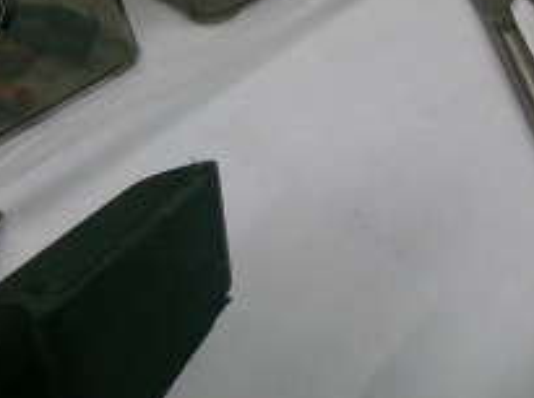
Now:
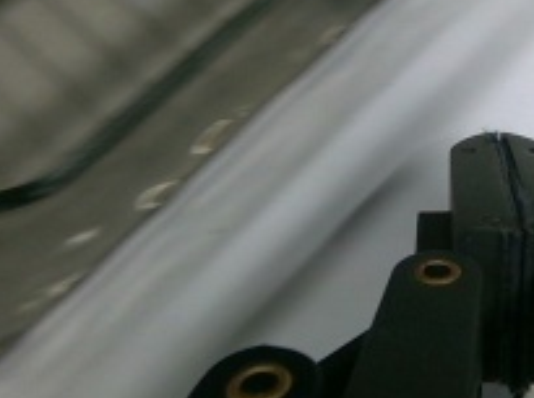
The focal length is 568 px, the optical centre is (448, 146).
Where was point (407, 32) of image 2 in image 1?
[54, 139]
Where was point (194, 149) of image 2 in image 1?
out of view
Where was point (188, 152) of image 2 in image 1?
out of view
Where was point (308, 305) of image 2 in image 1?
out of view
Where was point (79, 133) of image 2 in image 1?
out of view
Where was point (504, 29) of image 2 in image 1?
[132, 133]
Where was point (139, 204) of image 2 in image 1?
out of view
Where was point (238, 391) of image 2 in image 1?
on the gripper
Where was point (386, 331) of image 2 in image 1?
on the gripper
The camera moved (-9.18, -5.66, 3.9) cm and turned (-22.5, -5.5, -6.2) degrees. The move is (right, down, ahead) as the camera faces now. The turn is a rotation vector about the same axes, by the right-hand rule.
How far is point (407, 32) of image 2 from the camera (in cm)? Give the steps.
Same point in image 1: (54, 139)
Lens distortion: small
With the camera's turn undone = (54, 139) rotated by (22.5, 5.5, 6.2) degrees = (112, -133)
Parallax in x = 112 − 407 = -295 px
Pixels from centre = 112 − 448 = -336 px
Depth = (focal length × move right − pixels from centre × move ahead) / parallax = (568 × (-9.18) − (-336) × 3.9) / (-295) = (-5214.24 − (-1310.4)) / (-295) = -3903.84 / (-295) = 13.2 cm
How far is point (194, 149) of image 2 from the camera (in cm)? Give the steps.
Same point in image 1: out of view, so can't triangulate
Depth by eye ≈ 10.5 cm
